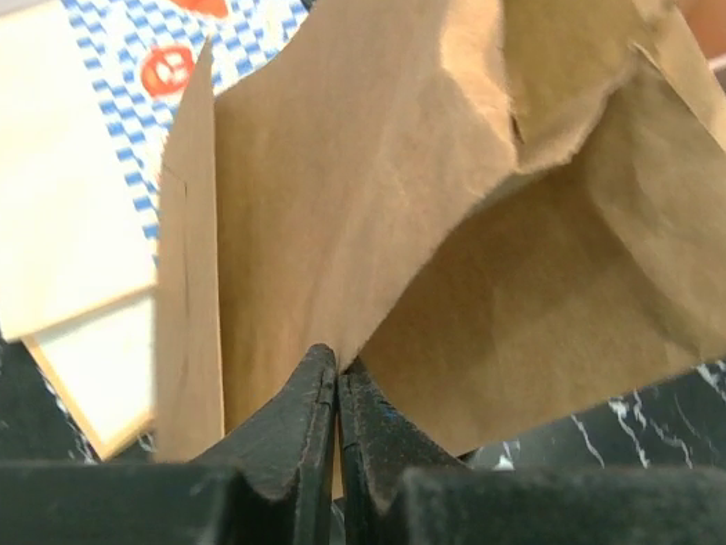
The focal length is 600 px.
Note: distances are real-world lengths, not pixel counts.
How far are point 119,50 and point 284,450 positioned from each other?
0.46m

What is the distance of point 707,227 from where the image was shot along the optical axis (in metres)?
0.14

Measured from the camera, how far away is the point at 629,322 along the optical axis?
0.14m

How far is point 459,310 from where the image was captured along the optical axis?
0.523ft

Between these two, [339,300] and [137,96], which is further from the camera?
[137,96]

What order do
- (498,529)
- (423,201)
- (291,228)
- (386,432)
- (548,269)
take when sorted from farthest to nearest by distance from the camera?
1. (291,228)
2. (548,269)
3. (423,201)
4. (386,432)
5. (498,529)

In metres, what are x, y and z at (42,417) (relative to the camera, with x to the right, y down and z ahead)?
(-0.203, 0.092, 0.367)

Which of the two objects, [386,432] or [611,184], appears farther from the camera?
[611,184]

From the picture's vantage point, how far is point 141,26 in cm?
46.9

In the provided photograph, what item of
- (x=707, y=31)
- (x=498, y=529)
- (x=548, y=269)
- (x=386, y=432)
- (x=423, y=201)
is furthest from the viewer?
(x=707, y=31)

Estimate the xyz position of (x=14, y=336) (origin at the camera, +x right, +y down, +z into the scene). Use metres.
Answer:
(-0.218, 0.040, 0.364)

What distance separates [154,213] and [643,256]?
1.092ft

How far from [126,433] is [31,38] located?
12.77 inches

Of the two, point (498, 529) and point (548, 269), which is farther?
point (548, 269)

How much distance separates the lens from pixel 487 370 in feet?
0.52

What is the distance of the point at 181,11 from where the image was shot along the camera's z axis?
474 mm

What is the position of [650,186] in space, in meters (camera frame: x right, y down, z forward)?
(0.067, -0.020, 0.141)

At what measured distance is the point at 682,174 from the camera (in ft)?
0.45

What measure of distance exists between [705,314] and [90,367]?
353mm

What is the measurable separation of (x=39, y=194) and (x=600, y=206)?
0.39m

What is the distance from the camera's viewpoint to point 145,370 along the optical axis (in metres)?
0.38

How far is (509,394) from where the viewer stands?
0.507ft

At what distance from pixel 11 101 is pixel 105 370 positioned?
0.23 meters
